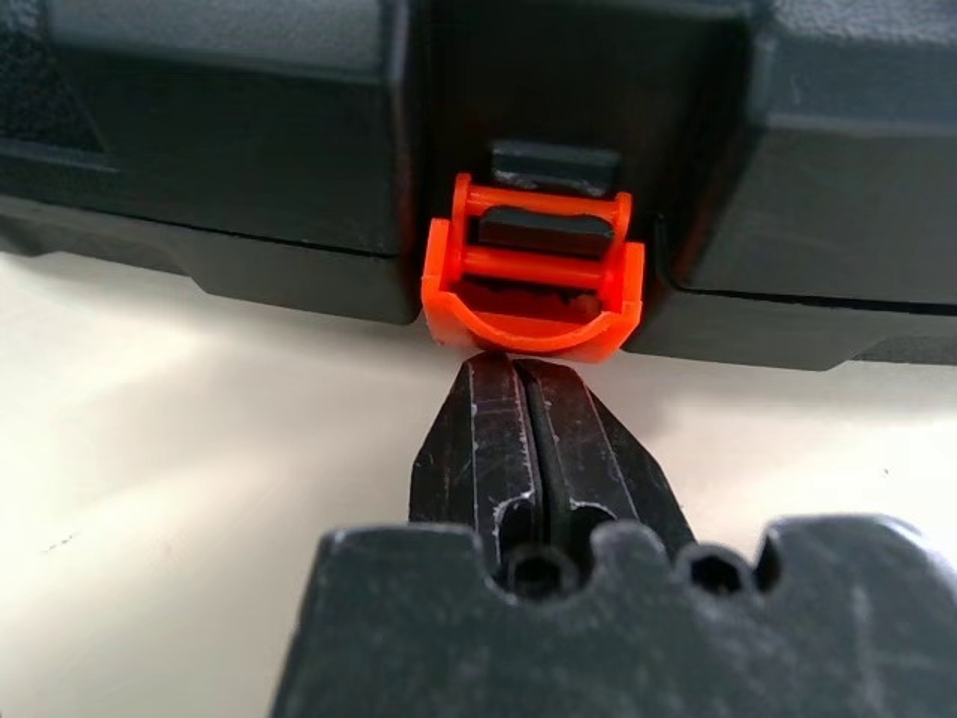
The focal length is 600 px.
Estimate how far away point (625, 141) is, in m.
0.069
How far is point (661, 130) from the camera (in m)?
0.067
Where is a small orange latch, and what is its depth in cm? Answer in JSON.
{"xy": [489, 298], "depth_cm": 8.3}
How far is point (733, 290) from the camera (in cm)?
7.5
